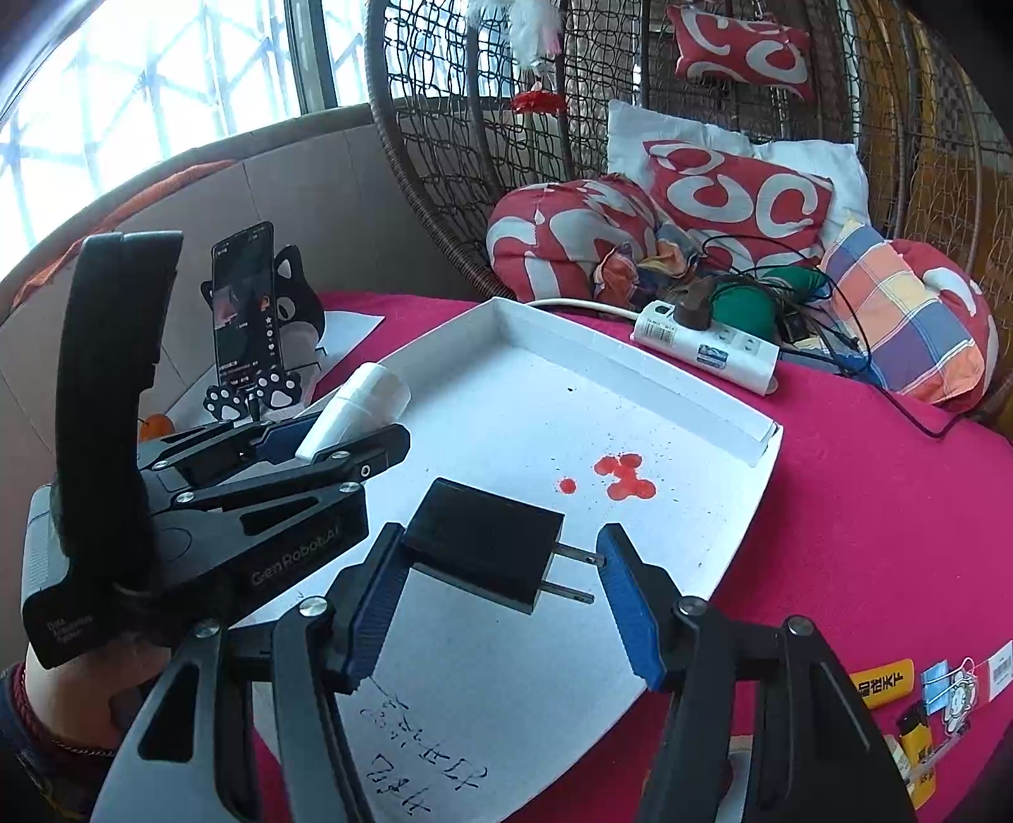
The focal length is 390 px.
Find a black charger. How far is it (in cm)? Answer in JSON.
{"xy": [487, 544], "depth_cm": 10.8}
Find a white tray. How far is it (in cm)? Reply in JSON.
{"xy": [483, 696], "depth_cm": 15.0}
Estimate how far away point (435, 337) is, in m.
0.300
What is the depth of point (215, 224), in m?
0.333
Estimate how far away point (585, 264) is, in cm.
37.9
